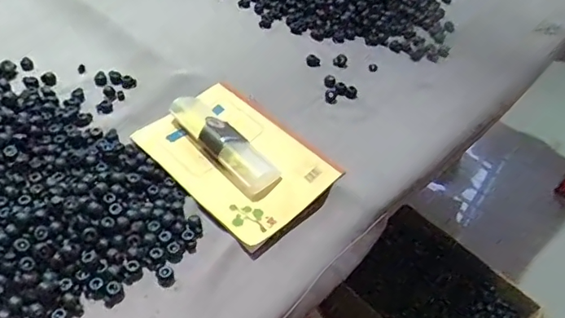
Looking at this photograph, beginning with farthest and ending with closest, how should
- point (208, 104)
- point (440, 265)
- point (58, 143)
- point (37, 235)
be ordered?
point (440, 265) → point (208, 104) → point (58, 143) → point (37, 235)

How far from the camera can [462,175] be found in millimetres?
1589

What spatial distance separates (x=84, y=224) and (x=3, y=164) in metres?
0.128

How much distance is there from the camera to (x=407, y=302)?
0.915 meters

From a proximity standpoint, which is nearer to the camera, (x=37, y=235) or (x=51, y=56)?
(x=37, y=235)

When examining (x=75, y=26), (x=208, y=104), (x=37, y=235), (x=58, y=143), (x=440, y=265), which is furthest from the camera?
(x=440, y=265)

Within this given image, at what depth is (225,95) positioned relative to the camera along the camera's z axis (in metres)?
0.624

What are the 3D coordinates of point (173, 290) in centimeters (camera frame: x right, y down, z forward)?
(-10.1, 12.2, 46.5)

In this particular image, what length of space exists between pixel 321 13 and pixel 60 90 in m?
0.395

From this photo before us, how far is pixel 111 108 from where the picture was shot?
24.83 inches

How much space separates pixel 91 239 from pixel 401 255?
625 millimetres

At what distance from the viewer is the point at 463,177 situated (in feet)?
5.238

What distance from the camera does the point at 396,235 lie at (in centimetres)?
94.3

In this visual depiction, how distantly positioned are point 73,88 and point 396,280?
64.0cm

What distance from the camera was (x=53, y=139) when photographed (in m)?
0.569

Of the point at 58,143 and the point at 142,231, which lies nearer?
the point at 142,231

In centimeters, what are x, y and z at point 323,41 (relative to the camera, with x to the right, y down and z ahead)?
(6.2, -17.7, 75.8)

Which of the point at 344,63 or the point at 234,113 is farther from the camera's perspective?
the point at 344,63

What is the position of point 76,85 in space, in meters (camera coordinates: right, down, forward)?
(-0.268, -0.096, 0.650)

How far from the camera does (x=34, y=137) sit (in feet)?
1.839

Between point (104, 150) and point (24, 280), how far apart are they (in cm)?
17.4

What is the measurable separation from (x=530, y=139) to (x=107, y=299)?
129.6 centimetres

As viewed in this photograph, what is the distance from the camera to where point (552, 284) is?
1.405 metres
